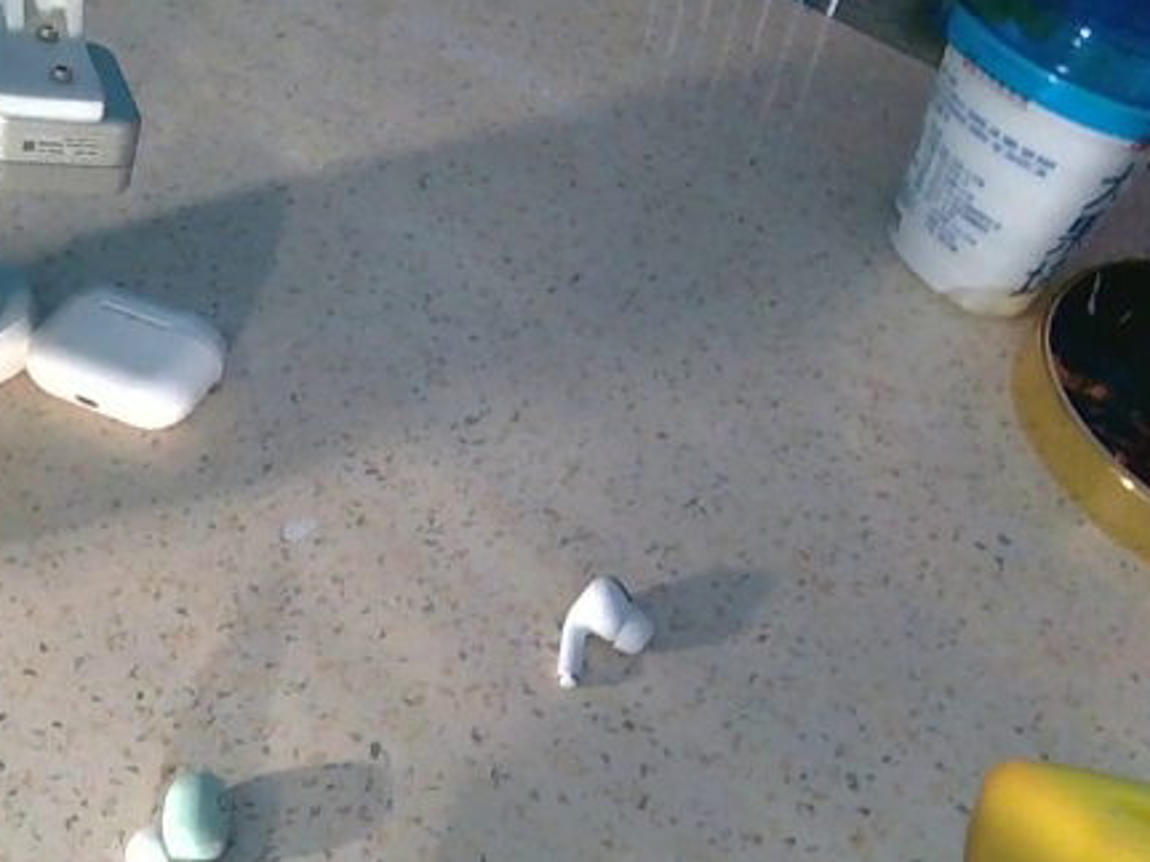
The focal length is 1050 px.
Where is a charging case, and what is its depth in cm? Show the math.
Pixel: (124, 356)
Edges: (39, 328), (208, 386)
Size in pixels = √((208 - 39)² + (386 - 328)²) = 179 px
True size ≈ 5.9 cm
Distance = focal length × true size / size in pixels = 1050 × 5.9 / 179 = 34.6 cm
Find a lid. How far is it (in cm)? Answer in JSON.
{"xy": [1113, 33], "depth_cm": 32.4}
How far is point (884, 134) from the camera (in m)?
0.475
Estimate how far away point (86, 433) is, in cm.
33.1
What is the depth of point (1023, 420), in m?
0.358
